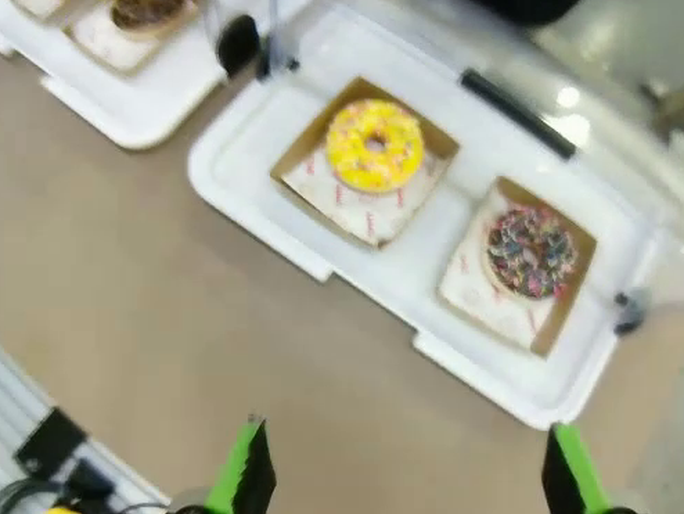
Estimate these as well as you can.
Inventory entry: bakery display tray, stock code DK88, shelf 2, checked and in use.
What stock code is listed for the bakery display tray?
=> Stock code DK88
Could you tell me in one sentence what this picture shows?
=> Donuts in small open cardboard boxes sit on white trays on a brownish surface, with green-and-black gripper fingers at the bottom of the view.
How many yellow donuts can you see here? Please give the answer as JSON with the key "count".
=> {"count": 1}
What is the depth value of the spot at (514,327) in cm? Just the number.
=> 47.1
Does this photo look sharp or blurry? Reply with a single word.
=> Blurry
